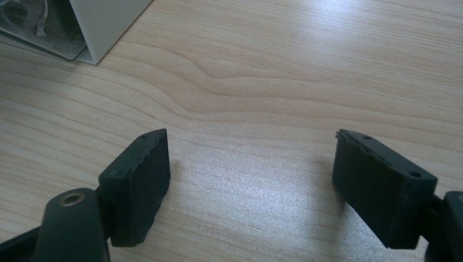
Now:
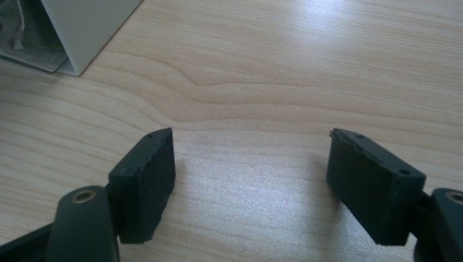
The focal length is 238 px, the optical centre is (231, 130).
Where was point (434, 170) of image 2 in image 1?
[448, 170]
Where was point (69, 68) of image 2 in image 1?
[87, 56]
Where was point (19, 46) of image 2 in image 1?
[41, 33]
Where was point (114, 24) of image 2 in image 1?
[131, 15]
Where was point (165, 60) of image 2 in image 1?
[181, 52]
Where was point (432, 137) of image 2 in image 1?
[448, 136]
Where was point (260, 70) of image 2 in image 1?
[275, 65]
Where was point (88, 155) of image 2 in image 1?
[104, 141]
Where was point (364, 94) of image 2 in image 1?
[378, 92]
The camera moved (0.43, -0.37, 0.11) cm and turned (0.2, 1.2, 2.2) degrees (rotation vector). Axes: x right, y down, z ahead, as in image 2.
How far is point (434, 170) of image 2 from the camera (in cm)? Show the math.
Same point in image 1: (448, 170)
Lens distortion: small
Corrected for the turn = (448, 170) rotated by (-0.2, -1.2, -2.2) degrees = (441, 162)
Disparity in y = 162 - 170 = -8 px, too small to triangulate
Depth by eye ≈ 11.1 cm
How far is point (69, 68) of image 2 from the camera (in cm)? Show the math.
Same point in image 1: (87, 56)
Lens distortion: small
Corrected for the turn = (87, 56) rotated by (-0.2, -1.2, -2.2) degrees = (77, 62)
Disparity in x = 77 - 69 = 8 px, too small to triangulate
Depth by eye ≈ 13.6 cm
